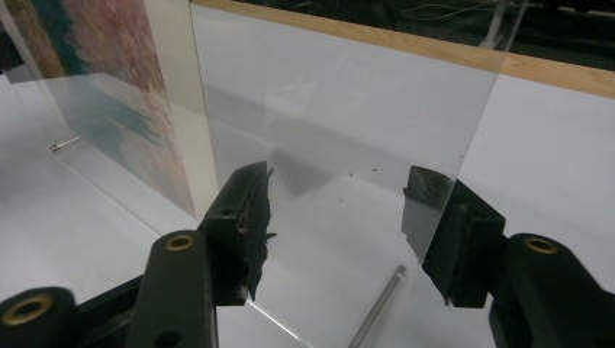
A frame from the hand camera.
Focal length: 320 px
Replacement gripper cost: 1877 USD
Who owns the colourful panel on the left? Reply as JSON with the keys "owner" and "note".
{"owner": null, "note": "The photo can't show who owns it."}
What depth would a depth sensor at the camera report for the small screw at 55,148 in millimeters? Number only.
311
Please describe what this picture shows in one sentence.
A black two-fingered gripper with worn pads reaches toward a clear panel over a white surface, with thin metal rods and a colourful painted-looking panel nearby.
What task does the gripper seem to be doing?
Probably handling a clear panel
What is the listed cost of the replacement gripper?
1877 USD
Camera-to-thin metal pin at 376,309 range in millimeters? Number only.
179
